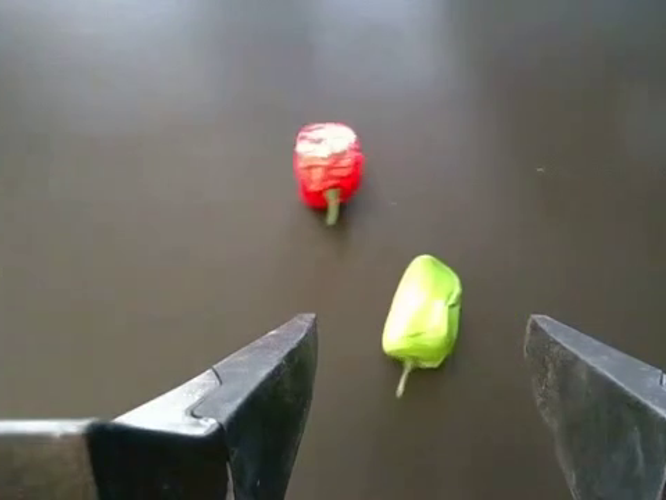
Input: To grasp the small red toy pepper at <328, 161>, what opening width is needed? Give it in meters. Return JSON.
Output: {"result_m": 0.026}
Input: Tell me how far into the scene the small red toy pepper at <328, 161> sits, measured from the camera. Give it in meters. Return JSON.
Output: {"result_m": 0.171}
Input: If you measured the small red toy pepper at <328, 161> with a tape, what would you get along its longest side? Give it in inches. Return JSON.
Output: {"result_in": 1.6}
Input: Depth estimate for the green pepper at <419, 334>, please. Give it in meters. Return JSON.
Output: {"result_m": 0.151}
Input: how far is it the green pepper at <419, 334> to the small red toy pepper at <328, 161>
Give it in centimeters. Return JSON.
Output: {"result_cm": 7.3}
